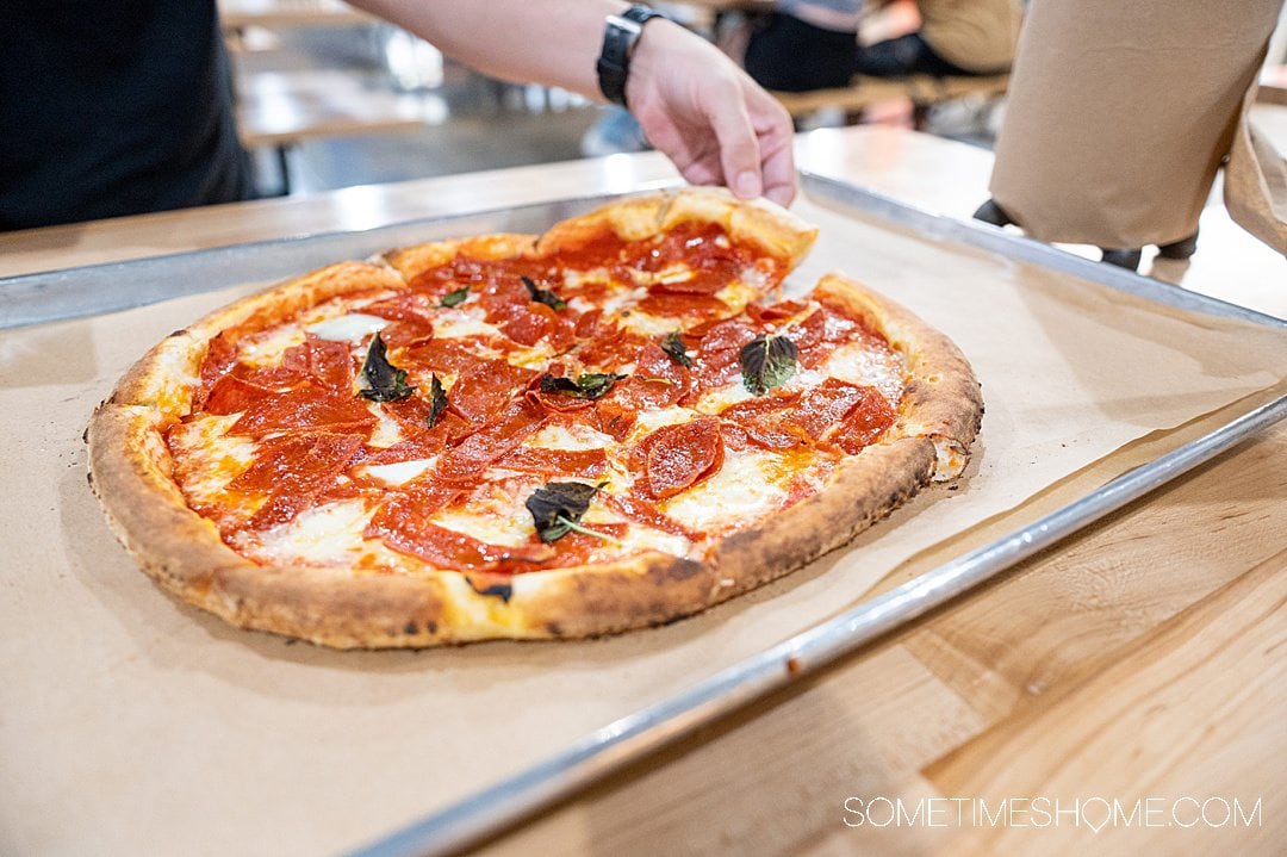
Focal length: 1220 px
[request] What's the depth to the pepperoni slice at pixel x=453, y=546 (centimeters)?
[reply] 41.5 cm.
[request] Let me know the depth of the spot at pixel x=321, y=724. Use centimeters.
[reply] 35.7 cm.
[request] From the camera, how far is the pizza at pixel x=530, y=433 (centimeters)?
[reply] 48.4 cm.
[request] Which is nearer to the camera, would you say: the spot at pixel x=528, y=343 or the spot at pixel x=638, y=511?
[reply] The spot at pixel x=638, y=511.
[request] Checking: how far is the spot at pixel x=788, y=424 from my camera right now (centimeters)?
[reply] 48.7 cm.
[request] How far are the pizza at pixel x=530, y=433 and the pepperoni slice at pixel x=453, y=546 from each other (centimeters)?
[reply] 8.2 cm.
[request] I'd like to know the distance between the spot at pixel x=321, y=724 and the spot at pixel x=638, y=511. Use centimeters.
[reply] 13.5 cm.
